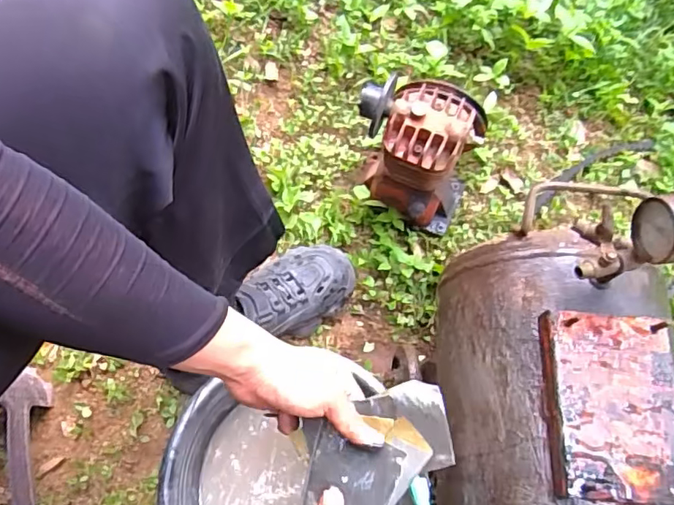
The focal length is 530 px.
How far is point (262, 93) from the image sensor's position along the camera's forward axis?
3.024ft

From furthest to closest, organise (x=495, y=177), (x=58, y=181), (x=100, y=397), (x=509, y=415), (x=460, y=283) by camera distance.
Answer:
(x=495, y=177)
(x=100, y=397)
(x=460, y=283)
(x=509, y=415)
(x=58, y=181)

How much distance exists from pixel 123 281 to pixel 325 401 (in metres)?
0.18

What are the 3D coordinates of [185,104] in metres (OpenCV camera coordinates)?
(-0.105, -0.102, 0.368)

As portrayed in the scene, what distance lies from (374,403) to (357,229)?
1.354 feet

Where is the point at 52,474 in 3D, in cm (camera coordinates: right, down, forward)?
(-38.0, 29.7, 66.9)

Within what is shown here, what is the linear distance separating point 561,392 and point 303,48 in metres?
0.71

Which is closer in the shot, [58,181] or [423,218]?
[58,181]

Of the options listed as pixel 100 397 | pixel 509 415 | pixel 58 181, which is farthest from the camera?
pixel 100 397

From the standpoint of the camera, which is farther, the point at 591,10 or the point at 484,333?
the point at 591,10

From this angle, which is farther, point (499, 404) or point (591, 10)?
point (591, 10)

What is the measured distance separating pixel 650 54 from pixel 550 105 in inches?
6.36

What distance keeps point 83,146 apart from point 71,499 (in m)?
0.54

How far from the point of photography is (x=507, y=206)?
32.97 inches

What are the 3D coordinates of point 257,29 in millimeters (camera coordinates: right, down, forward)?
(-144, -397, 970)

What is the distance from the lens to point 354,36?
90.0 centimetres

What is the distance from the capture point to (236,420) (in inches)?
23.59

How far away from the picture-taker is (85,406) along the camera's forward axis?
0.70 meters

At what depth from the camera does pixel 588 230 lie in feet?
1.51

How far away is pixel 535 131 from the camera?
87.7cm

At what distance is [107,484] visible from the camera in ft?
2.19

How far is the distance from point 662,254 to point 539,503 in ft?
0.73

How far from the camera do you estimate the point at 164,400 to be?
0.72 metres
